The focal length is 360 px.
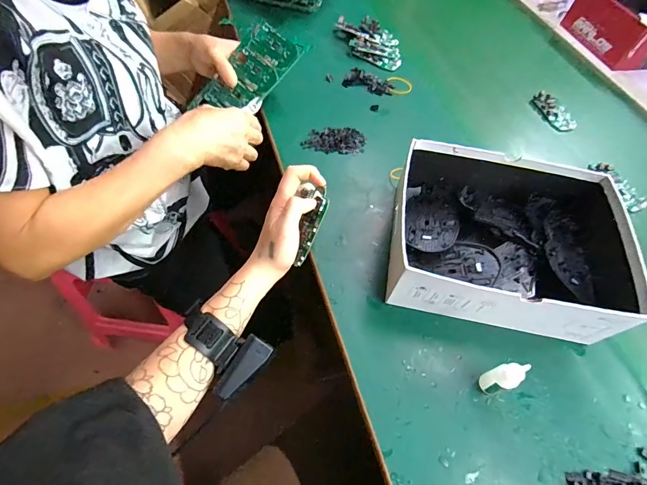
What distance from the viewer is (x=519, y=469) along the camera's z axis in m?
0.347

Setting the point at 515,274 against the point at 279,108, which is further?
the point at 279,108

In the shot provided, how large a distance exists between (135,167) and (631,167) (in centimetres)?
76.0

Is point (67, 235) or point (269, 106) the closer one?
point (67, 235)

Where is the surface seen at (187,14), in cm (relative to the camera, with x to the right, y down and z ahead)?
(-31.4, -52.7, 83.9)

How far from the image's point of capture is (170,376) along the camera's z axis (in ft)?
1.132

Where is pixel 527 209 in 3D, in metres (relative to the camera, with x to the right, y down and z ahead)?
(0.259, -0.042, 0.462)

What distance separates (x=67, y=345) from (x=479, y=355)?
4.820 ft

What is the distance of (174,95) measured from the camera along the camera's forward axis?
3.104 ft

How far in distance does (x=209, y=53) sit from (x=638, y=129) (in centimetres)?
79.0

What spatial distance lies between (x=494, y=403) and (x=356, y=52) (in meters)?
0.611

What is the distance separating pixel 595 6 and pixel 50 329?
5.852 ft

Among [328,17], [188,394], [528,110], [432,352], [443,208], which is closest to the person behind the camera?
[188,394]

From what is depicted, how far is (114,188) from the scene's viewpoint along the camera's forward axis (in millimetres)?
420

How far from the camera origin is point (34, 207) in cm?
38.6

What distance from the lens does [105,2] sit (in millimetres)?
496

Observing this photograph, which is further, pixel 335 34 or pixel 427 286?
pixel 335 34

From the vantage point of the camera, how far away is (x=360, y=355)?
39.0 centimetres

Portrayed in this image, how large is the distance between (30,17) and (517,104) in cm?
72.9

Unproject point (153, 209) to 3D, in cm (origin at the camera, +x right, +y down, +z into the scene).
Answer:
(-28.7, -5.6, 61.2)

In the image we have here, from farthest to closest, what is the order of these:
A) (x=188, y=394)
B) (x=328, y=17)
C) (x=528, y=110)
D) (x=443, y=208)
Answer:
(x=328, y=17), (x=528, y=110), (x=443, y=208), (x=188, y=394)

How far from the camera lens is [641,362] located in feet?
1.372

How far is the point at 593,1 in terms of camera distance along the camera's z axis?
76.1 cm
